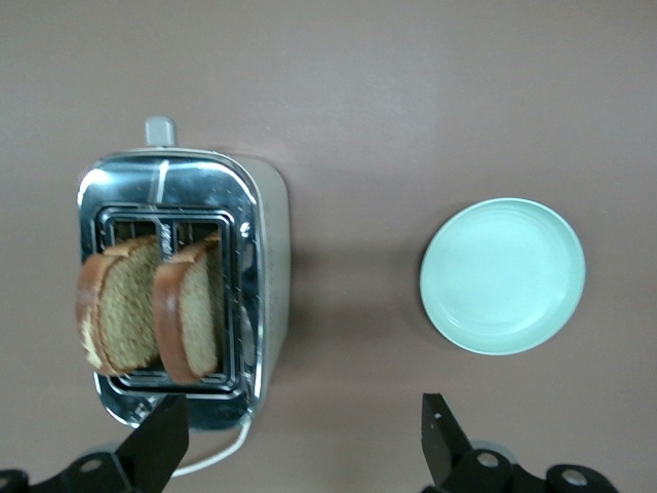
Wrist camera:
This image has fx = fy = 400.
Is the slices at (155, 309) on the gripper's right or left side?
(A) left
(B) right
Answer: (A)
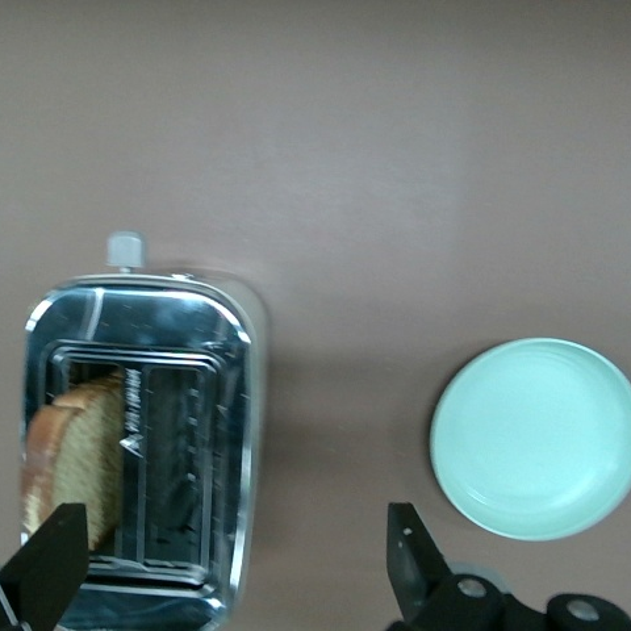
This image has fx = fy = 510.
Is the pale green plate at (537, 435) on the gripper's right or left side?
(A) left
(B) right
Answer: (B)
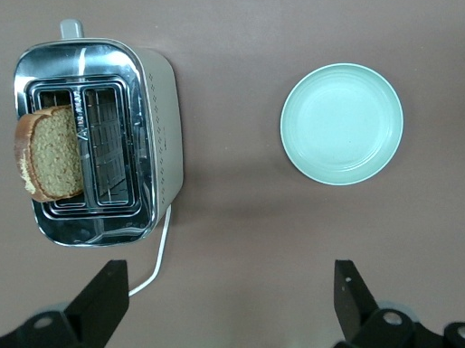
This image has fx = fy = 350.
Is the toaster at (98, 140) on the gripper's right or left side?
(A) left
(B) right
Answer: (A)
